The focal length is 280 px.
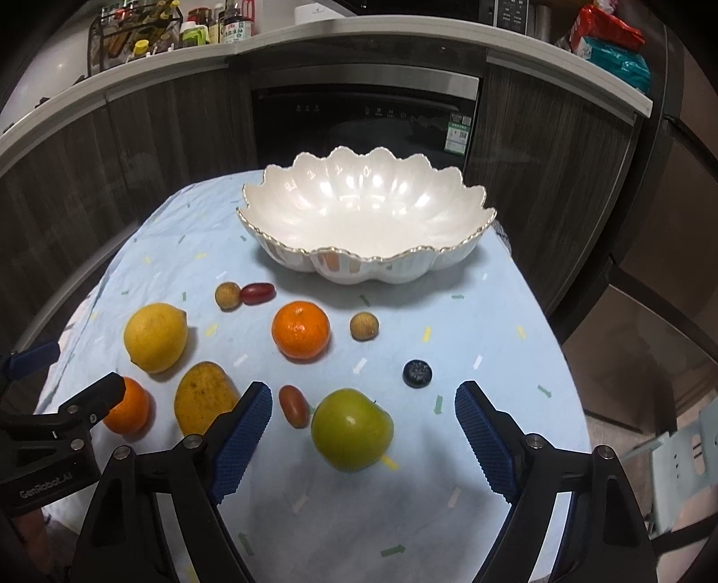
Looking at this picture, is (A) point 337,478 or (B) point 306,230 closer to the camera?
(A) point 337,478

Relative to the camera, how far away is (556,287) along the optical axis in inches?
21.96

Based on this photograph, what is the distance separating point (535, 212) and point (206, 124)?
0.824 m

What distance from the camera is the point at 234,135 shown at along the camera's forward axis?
2.054ft

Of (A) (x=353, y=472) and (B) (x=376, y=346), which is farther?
(B) (x=376, y=346)

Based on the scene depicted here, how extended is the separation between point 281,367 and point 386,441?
104 mm

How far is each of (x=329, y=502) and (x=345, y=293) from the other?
18.3 centimetres

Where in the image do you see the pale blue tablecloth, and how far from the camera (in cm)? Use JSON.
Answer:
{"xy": [515, 314], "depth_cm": 24.6}

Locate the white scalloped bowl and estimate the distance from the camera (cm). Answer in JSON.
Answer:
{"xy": [466, 251], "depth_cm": 23.0}

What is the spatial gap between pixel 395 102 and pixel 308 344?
20.86 inches

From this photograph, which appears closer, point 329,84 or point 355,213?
point 355,213

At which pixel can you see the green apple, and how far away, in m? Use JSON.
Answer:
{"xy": [352, 428], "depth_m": 0.135}

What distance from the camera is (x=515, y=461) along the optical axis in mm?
62

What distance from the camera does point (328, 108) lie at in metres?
0.519

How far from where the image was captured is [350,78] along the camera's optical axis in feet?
1.455

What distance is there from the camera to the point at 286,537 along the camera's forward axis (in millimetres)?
120

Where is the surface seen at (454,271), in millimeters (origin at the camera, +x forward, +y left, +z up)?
(286, -98, 39)

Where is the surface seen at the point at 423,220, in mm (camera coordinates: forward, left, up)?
(345, -78, 116)

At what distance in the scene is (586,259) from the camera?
0.474 meters

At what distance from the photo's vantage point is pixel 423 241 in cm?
31.6
